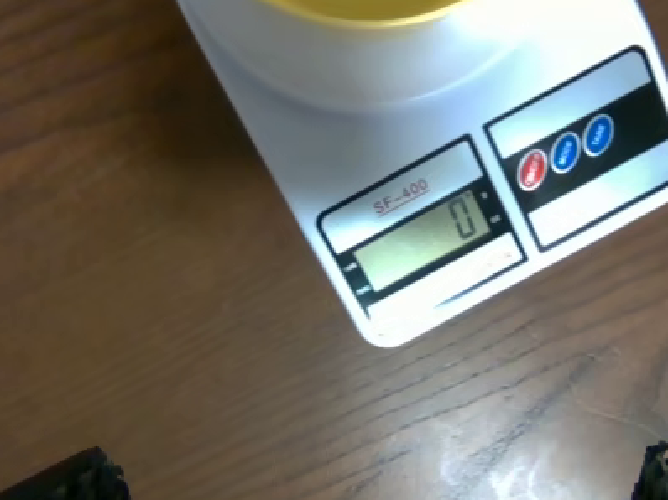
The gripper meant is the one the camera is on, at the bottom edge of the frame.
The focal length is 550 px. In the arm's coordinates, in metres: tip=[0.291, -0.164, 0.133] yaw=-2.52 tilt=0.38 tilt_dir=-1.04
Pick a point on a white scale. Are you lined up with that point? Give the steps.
White scale: pixel (470, 138)
Going straight down, the gripper lands at: (370, 351)
Gap right in the image ≈ 0.037 m
Gap up in the image ≈ 0.086 m
Image right, in the arm's axes = (cos(yaw), sin(yaw)) = (cos(-2.52), sin(-2.52)) = (-0.813, -0.582)
Image up, in the arm's axes = (-sin(yaw), cos(yaw)) = (0.582, -0.813)
Move = gap right × image right + gap up × image up = 0.037 × (-0.813, -0.582) + 0.086 × (0.582, -0.813) = (0.020, -0.091) m
Goal = tip + move = (0.291, -0.164) + (0.020, -0.091) = (0.311, -0.255) m
Distance to move = √(0.020² + (-0.091)²) = 0.093 m
Lined up (within 0.02 m)? 0.093 ≥ 0.02, so no
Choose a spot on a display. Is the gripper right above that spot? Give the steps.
Display: pixel (452, 227)
Going straight down, the gripper lands at: (370, 351)
Gap right in the image ≈ 0.031 m
Gap up in the image ≈ 0.053 m
Image right, in the arm's axes = (cos(yaw), sin(yaw)) = (cos(-2.52), sin(-2.52)) = (-0.813, -0.582)
Image up, in the arm's axes = (-sin(yaw), cos(yaw)) = (0.582, -0.813)
Move = gap right × image right + gap up × image up = 0.031 × (-0.813, -0.582) + 0.053 × (0.582, -0.813) = (0.006, -0.061) m
Goal = tip + move = (0.291, -0.164) + (0.006, -0.061) = (0.297, -0.225) m
Distance to move = √(0.006² + (-0.061)²) = 0.061 m
Lined up (within 0.02 m)? 0.061 ≥ 0.02, so no
